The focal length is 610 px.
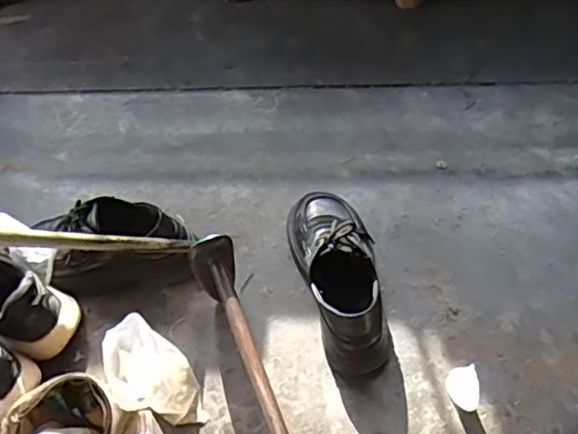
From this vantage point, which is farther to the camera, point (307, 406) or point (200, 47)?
point (200, 47)

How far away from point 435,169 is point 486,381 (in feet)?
1.021

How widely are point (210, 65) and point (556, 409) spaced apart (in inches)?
28.17

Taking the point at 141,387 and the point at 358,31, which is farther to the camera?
the point at 358,31

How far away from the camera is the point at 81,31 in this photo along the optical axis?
1085 millimetres

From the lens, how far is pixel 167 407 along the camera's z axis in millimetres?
700

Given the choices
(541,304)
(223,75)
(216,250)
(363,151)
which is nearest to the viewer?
(216,250)

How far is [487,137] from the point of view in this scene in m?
0.902

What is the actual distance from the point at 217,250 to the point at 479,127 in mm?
458

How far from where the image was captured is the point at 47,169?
0.935 m

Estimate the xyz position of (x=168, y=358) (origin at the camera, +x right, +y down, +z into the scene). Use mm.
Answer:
(-144, 168, 728)

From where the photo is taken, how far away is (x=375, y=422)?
70.6cm

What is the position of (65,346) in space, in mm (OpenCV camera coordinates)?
(-275, 160, 752)

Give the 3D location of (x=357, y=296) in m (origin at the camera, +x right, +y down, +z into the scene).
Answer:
(0.079, 0.091, 0.703)

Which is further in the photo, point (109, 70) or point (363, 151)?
point (109, 70)

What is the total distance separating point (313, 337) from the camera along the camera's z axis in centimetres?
76.5

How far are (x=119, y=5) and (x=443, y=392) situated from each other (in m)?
0.865

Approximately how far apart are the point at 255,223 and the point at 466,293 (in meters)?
0.300

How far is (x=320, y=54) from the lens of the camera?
39.84 inches

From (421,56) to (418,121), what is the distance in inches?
5.19

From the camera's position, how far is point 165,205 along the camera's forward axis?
2.904 feet

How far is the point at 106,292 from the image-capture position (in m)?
0.803

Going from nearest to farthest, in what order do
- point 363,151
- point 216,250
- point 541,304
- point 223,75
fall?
point 216,250, point 541,304, point 363,151, point 223,75
